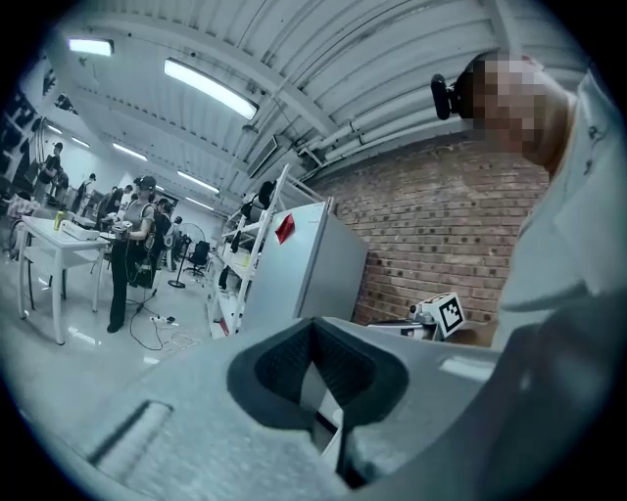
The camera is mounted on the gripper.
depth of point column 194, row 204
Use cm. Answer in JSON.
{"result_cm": 375}
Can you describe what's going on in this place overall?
This is a fisheye view of a busy indoor workspace, with dark gripper jaws in the foreground and a person in a light top close by on the right. Several people are standing around white tables on the left. A tall, pale fridge-like unit stands near the middle.
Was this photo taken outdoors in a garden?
No, it was taken indoors.
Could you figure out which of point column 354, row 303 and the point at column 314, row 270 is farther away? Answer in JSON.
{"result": "point column 354, row 303"}
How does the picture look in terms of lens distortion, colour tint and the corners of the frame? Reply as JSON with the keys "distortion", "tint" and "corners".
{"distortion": "strong fisheye", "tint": "cool bluish-green", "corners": "black"}
